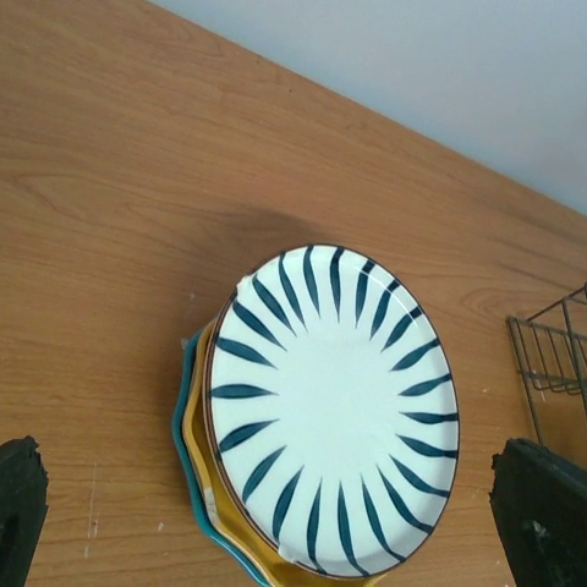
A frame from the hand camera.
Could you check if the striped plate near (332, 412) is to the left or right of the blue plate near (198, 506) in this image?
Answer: right
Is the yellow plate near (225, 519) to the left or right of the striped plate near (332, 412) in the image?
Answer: left
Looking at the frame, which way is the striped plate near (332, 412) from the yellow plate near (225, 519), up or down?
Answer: up
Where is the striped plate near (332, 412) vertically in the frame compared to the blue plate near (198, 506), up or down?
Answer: up
